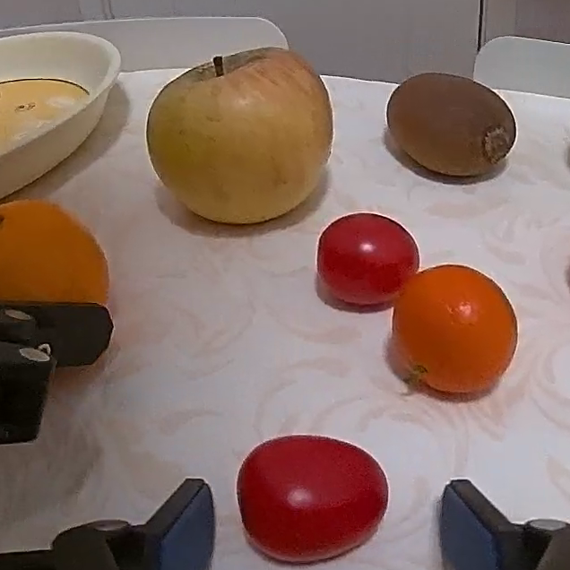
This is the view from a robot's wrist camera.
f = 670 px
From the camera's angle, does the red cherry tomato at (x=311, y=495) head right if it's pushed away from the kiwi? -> no
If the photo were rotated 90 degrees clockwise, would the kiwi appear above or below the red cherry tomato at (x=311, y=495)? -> below
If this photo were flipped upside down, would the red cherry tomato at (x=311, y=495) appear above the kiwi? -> yes
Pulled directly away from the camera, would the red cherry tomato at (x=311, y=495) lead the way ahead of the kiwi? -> no
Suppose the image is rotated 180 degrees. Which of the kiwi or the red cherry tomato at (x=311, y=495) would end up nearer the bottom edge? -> the kiwi
